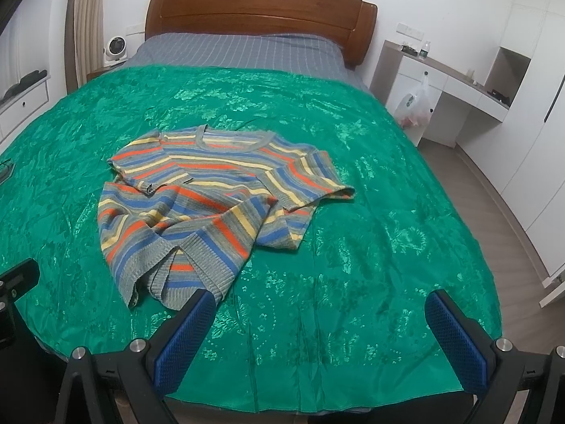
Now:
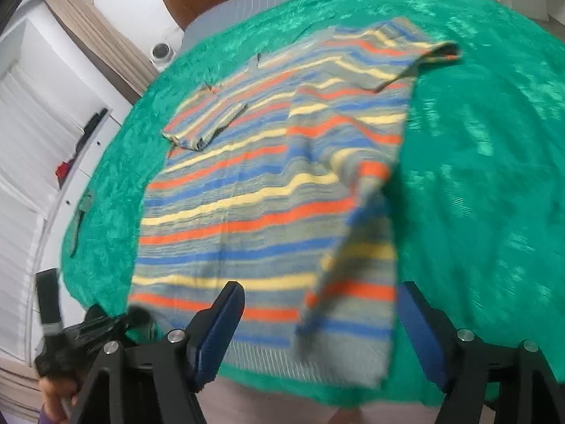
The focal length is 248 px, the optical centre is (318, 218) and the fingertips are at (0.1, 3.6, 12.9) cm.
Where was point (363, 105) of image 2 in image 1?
[278, 221]
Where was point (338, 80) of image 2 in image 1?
[266, 192]
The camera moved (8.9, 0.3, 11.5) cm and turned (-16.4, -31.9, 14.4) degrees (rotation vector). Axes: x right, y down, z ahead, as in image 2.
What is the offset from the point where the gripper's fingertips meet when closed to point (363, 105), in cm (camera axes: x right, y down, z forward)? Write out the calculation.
Same point in image 1: (278, 221)
Lens distortion: too large to triangulate
Estimated depth ≈ 24.1 cm
Right of the camera ≈ 4.8 cm
Down from the camera ≈ -12.0 cm
Offset = (right, down, depth) − fingertips = (4.8, -12.0, 24.1) − (0.1, 3.6, 12.9) = (4.7, -15.6, 11.2) cm
Would closing now pinch that exact spot? no
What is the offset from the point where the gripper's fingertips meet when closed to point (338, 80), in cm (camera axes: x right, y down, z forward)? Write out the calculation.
Same point in image 1: (266, 192)
Lens distortion: too large to triangulate
Estimated depth ≈ 27.8 cm
Right of the camera ≈ 2.5 cm
Down from the camera ≈ -17.4 cm
Offset = (right, down, depth) − fingertips = (2.5, -17.4, 27.8) − (0.1, 3.6, 12.9) = (2.4, -21.0, 14.9) cm
Would closing now pinch that exact spot? no
